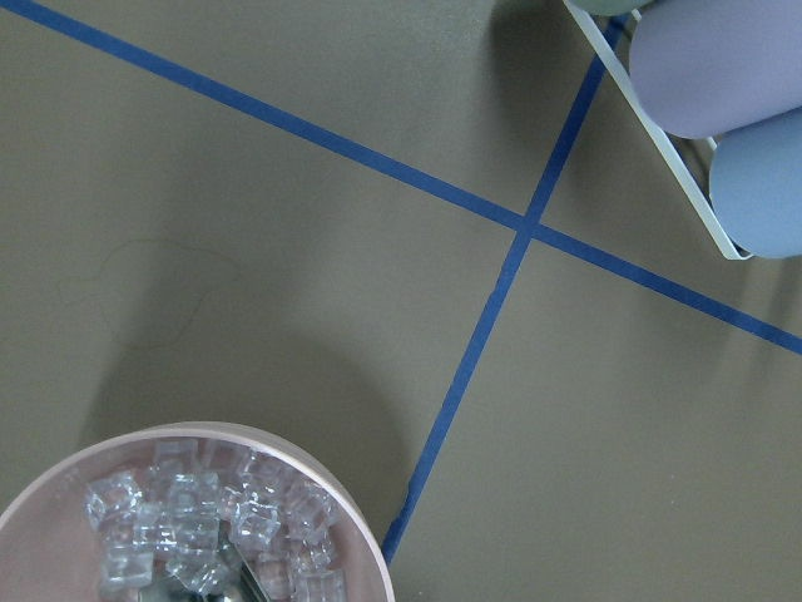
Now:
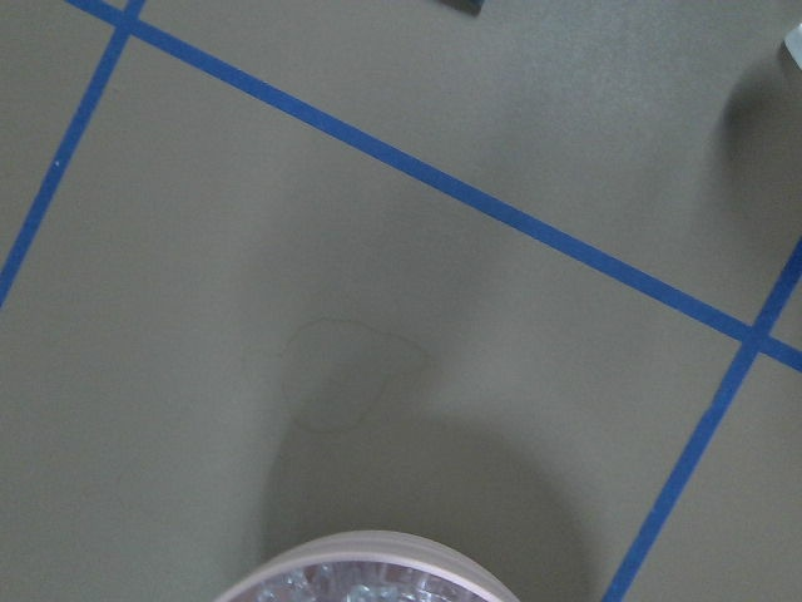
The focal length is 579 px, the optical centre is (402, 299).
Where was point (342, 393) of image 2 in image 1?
[161, 308]
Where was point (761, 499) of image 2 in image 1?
[541, 365]
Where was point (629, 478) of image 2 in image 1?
[431, 359]
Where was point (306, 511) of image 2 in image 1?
[138, 423]
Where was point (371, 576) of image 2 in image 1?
[191, 465]
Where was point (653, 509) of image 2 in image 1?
[453, 384]
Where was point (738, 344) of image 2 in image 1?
[514, 233]
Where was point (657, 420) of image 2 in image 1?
[450, 306]
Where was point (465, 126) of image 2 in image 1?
[255, 43]
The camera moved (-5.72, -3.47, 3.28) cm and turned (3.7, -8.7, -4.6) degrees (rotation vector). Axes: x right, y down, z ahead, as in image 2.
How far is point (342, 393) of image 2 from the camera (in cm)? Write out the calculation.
Match in image 1: (161, 308)
Lens distortion: small
Without the rotation = (161, 308) rotated by (-3.7, 8.7, 4.6) degrees = (257, 329)
Disparity in x = 257 − 342 = -85 px
Pixels from centre = 257 − 402 = -145 px
Depth = (focal length × move right − pixels from centre × move ahead) / disparity = (579 × (-5.72) − (-145) × 3.28) / (-85) = (-3311.88 − (-475.6)) / (-85) = -2836.28 / (-85) = 33.4 cm
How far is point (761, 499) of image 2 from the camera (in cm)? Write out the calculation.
Match in image 1: (541, 365)
Lens distortion: small
Without the rotation = (541, 365) rotated by (-3.7, 8.7, 4.6) degrees = (632, 423)
Disparity in x = 632 − 761 = -129 px
Pixels from centre = 632 − 402 = 230 px
Depth = (focal length × move right − pixels from centre × move ahead) / disparity = (579 × (-5.72) − 230 × 3.28) / (-129) = (-3311.88 − 754.4) / (-129) = -4066.28 / (-129) = 31.5 cm
